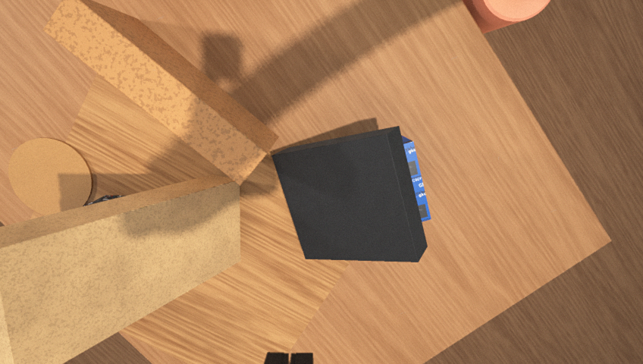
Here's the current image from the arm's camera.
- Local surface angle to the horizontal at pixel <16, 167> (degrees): 0 degrees
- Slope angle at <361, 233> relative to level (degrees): 34 degrees
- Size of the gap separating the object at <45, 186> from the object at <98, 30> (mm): 139 millimeters
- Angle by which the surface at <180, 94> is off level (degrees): 0 degrees
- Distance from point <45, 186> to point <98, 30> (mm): 267 millimeters
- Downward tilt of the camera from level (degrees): 76 degrees
